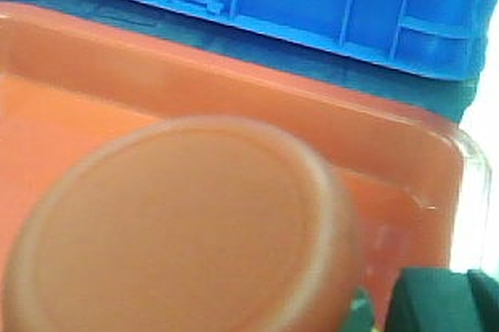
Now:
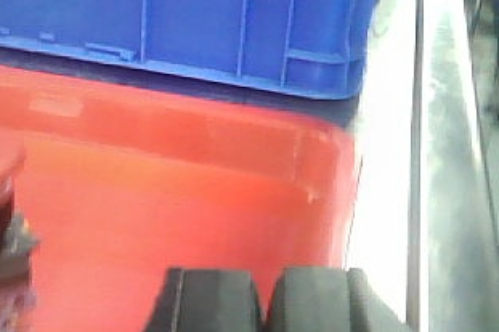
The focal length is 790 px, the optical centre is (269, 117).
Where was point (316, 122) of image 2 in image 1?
[437, 119]
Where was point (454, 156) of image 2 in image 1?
out of view
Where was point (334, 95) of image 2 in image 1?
[451, 75]
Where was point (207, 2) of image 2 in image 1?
out of view
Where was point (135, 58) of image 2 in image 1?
[223, 12]
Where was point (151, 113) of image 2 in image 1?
[240, 88]
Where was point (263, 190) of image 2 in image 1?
[366, 193]
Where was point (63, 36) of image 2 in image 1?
out of view
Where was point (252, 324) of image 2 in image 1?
on the gripper
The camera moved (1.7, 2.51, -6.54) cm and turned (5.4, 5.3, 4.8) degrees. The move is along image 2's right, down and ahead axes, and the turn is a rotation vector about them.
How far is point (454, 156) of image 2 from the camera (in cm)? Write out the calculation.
In image 1: out of view, so can't triangulate
Depth: about 41.6 cm
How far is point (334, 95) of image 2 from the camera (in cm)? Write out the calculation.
In image 1: (451, 75)
Lens distortion: small
With the camera's turn undone = (451, 75) rotated by (-5.4, -5.3, -4.8) degrees = (374, 138)
Parallax in y = 138 - 95 = 43 px
Pixels from centre = 138 - 117 = 21 px
Depth = (focal length * move down - pixels from centre * move ahead) / parallax = (790 * 2.51 - 21 * (-6.54)) / 43 = (1982.9 - (-137.34)) / 43 = 2120.24 / 43 = 49.3 cm
